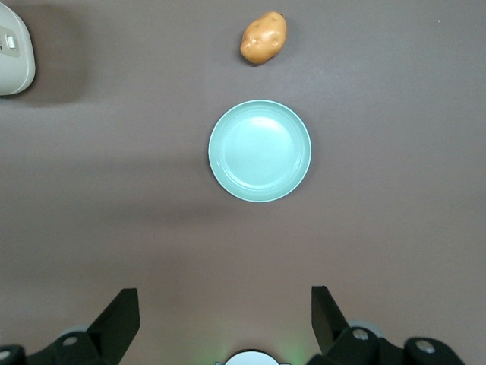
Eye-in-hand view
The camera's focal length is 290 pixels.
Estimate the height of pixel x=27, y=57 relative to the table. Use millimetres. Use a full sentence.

Relative to the table, the height of pixel x=27, y=57 is 32 mm.

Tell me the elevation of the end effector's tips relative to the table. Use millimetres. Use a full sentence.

The tool tip's height over the table is 449 mm.

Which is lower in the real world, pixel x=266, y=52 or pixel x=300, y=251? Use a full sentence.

Of pixel x=266, y=52 and pixel x=300, y=251, pixel x=300, y=251 is lower.

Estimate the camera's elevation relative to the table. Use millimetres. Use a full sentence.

The lens's height over the table is 588 mm.

